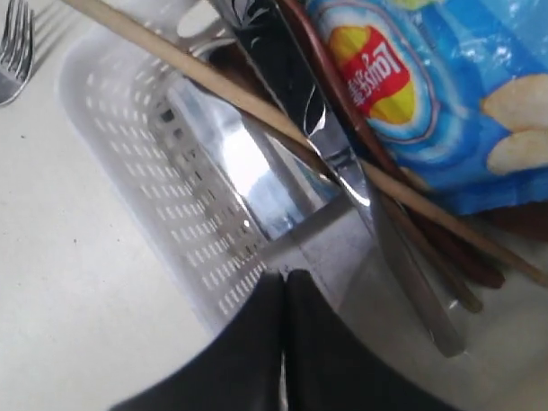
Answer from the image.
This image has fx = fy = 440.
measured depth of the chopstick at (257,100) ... 6.3 inches.
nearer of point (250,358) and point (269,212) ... Point (250,358).
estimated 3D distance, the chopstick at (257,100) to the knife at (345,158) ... 1.5 inches.
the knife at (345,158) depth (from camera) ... 6.4 inches.
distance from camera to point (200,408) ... 2.2 inches.
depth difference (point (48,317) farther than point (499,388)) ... 1.7 inches.
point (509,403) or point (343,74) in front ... Point (343,74).
